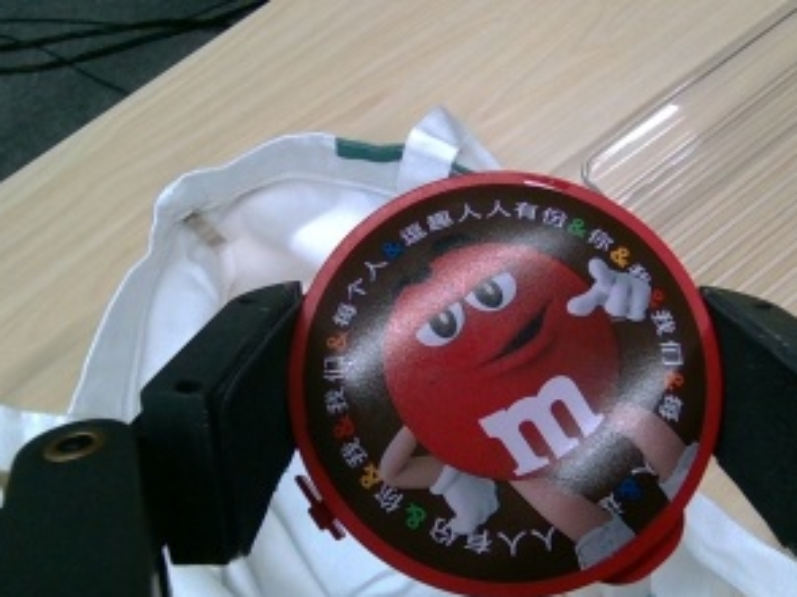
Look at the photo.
<question>For a 4cm opening, is the cartoon lid narrow enough? (yes/no)</question>
<answer>No.</answer>
<question>depth from camera for the cartoon lid</question>
<answer>About 7.9cm.</answer>
